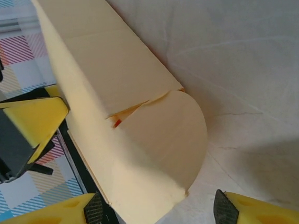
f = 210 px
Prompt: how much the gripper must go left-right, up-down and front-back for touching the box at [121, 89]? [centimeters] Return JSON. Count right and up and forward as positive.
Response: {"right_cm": -1.7, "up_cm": 4.6, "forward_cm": 2.5}

